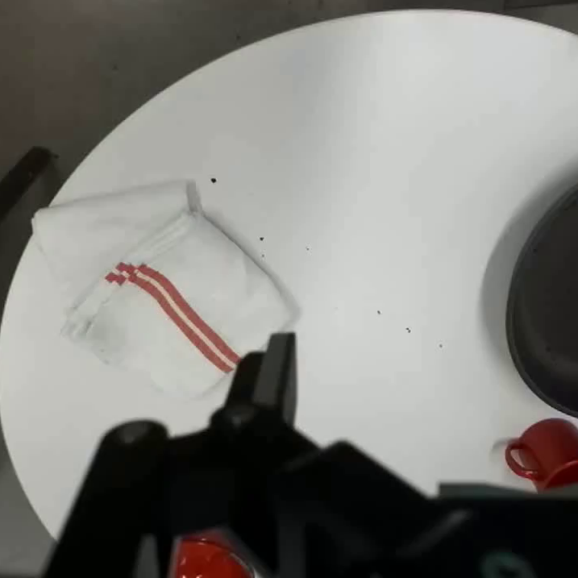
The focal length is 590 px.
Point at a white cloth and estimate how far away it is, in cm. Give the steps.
Location: (180, 306)
Edges: (79, 343), (212, 224)
Size in pixels = sqrt((212 - 79)^2 + (343 - 224)^2) = 178 px
True size: about 17.8 cm
Distance from the camera = focal length * true size / size in pixels = 590 * 17.8 / 178 = 59.0 cm
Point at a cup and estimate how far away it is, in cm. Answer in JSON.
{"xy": [550, 455], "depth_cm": 68.9}
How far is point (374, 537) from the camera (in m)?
0.080
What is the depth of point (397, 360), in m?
0.662
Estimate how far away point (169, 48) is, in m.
1.194
